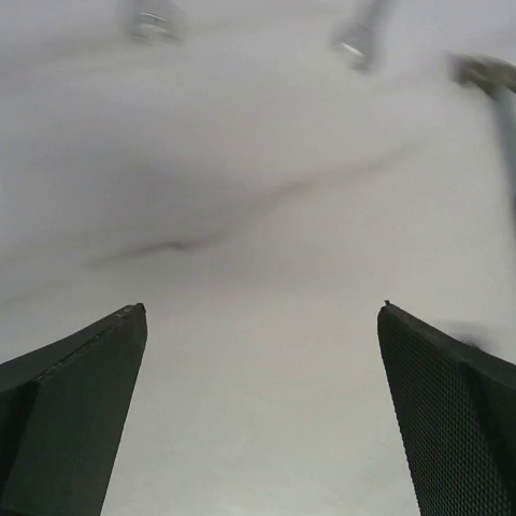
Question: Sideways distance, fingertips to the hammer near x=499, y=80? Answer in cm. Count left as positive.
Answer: -18.9

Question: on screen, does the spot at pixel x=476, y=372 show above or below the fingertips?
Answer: below

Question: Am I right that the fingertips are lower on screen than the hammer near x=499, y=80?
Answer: yes

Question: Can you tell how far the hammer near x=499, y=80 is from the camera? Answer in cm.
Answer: 32.0

